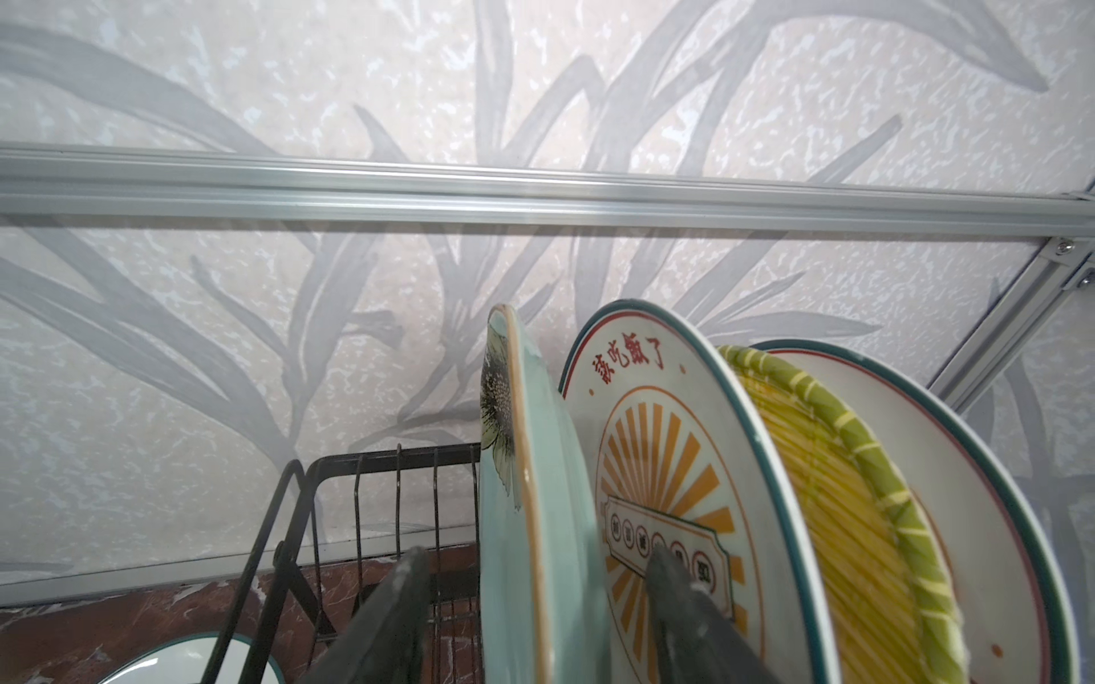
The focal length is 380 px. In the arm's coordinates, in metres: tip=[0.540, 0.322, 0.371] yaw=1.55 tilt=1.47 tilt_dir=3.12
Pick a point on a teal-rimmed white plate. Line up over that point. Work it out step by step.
Teal-rimmed white plate: at (690, 480)
Where the gripper would land: (537, 564)
Gap right in the picture ≈ 0.057 m
Gap up in the picture ≈ 0.044 m
Picture right, in the arm's axes = (cos(yaw), sin(yaw)) = (cos(1.55), sin(1.55)) = (0.021, 1.000)
Picture up, in the arm's axes = (-sin(yaw), cos(yaw)) = (-1.000, 0.021)
Move = gap right × picture right + gap up × picture up = 0.057 × (0.021, 1.000) + 0.044 × (-1.000, 0.021) = (-0.043, 0.058) m
Target = tip + move = (0.540, 0.322) + (-0.043, 0.058) = (0.497, 0.380) m
Length of the move = √((-0.043)² + 0.058²) = 0.072 m
Lined up before moving (within 0.02 m)? 0.072 ≥ 0.02, so no
